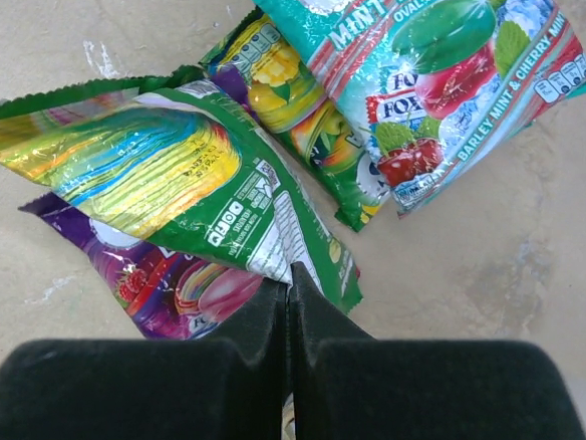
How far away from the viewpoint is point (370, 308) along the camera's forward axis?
29.2 centimetres

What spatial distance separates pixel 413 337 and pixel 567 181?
0.198 metres

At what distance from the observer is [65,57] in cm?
22.4

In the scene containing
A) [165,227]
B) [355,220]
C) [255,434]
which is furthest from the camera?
[355,220]

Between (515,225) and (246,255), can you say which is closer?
(246,255)

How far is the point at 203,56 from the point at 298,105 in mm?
68

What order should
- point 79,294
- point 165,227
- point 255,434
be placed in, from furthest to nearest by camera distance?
point 79,294, point 165,227, point 255,434

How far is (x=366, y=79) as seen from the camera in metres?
0.200

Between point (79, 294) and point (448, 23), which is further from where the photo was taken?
point (79, 294)

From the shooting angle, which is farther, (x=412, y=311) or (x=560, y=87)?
(x=412, y=311)

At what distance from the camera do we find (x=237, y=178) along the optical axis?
13.1cm

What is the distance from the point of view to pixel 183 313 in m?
0.218

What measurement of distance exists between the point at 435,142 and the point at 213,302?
0.149 m

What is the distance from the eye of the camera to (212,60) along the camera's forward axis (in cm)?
22.9

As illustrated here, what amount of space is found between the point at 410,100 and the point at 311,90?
0.216 feet

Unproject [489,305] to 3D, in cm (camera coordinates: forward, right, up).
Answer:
(32.6, 16.3, -7.1)

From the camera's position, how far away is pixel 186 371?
0.033 metres

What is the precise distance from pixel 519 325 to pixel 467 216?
0.112 metres

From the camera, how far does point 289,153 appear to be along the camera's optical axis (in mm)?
260

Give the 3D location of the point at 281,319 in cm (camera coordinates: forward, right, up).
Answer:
(9.0, -0.3, -2.3)

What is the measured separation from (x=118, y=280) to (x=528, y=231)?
32.1 centimetres

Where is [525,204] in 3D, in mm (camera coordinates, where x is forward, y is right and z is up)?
(332, 197, 13)

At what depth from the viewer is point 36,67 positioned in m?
0.220
